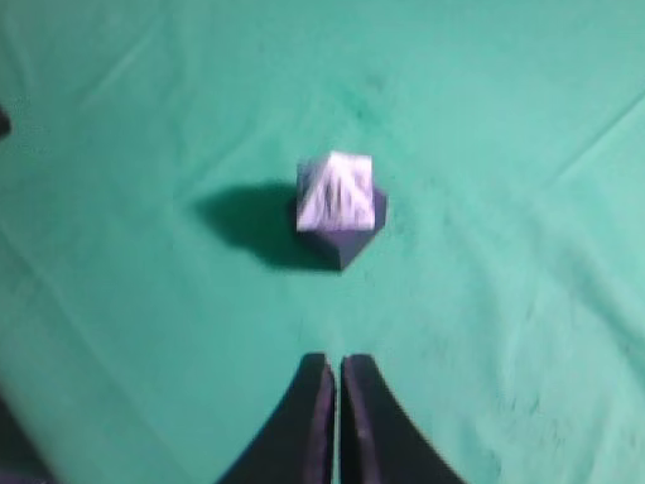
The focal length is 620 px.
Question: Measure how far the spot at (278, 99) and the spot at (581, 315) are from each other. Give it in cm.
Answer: 34.7 cm

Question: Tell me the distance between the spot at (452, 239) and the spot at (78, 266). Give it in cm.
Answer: 33.1 cm

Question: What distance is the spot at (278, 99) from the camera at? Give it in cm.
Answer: 62.2 cm

